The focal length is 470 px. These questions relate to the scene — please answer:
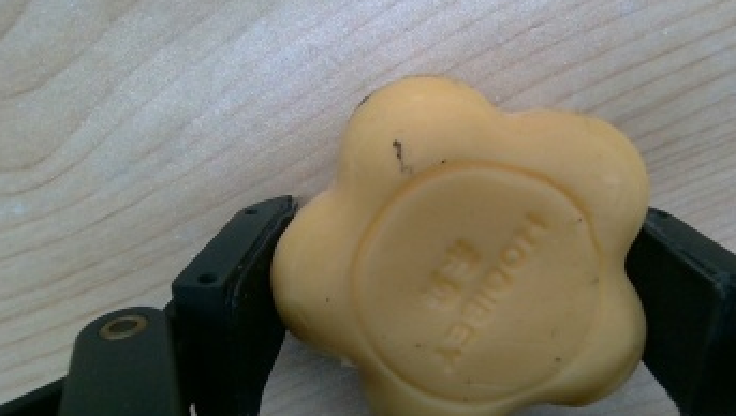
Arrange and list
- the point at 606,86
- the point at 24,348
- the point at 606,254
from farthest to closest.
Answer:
the point at 24,348 > the point at 606,86 > the point at 606,254

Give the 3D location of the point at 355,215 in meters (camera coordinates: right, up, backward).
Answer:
(-0.002, -0.001, -0.064)

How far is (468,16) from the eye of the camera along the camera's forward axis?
0.093 meters

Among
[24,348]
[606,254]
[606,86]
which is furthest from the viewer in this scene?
[24,348]

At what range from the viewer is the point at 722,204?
9.4 centimetres

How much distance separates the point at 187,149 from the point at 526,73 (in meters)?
0.073

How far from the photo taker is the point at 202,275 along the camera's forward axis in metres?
0.068

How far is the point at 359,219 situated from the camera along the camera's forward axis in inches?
2.50

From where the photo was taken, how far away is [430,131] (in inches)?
2.67

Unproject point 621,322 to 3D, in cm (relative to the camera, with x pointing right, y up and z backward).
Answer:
(3.6, -1.6, -6.3)

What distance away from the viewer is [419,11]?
0.094 meters

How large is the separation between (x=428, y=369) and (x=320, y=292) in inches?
0.84

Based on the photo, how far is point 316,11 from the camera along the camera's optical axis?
0.313ft

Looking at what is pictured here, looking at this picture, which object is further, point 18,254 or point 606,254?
point 18,254

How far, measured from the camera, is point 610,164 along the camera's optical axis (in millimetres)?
59

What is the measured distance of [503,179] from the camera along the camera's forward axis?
0.059 m

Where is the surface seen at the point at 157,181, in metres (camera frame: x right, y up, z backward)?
(-0.045, 0.006, -0.104)

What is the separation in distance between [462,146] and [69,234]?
92 mm

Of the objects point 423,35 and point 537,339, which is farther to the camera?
point 423,35

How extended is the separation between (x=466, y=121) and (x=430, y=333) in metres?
0.032

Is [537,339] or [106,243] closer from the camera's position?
[537,339]

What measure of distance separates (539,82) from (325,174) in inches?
1.91

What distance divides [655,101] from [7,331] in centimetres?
15.4
